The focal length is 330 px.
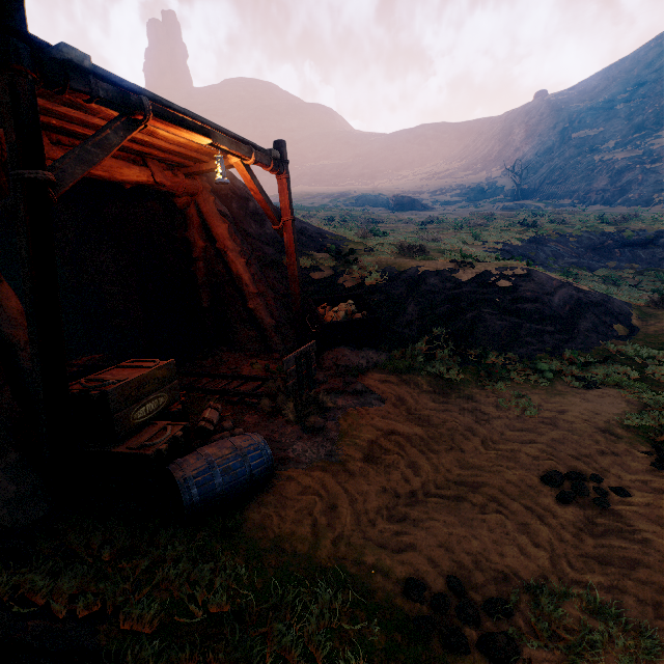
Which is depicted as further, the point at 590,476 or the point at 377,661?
the point at 590,476

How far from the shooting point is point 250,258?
28.7ft

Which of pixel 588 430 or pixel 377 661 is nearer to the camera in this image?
pixel 377 661

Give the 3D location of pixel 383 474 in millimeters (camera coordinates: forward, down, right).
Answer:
(4250, 1826, 657)

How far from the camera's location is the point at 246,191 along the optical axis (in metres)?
11.3

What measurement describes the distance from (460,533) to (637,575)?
55.6 inches

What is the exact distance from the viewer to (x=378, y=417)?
536 centimetres

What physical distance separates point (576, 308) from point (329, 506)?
9051mm

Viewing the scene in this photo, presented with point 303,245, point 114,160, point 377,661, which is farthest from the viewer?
point 303,245

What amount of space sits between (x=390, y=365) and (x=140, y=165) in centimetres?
661

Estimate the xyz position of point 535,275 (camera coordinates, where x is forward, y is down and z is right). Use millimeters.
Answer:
(9828, -1674, 6035)

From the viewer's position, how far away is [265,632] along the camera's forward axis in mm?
2402

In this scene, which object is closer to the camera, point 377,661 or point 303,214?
point 377,661

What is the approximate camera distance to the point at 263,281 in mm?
8695

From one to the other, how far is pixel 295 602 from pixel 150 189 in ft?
25.1

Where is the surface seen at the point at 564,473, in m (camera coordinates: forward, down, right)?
(4.11, 1.75, 2.88)

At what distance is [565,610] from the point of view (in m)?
2.50

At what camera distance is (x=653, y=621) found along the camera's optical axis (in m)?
2.49

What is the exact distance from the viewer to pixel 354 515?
3.56 metres

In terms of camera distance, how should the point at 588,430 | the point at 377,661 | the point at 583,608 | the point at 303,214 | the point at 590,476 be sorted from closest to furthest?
the point at 377,661
the point at 583,608
the point at 590,476
the point at 588,430
the point at 303,214

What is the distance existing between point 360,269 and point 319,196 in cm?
6325

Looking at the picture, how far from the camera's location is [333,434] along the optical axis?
4.95 m

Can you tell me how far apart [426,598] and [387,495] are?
119cm
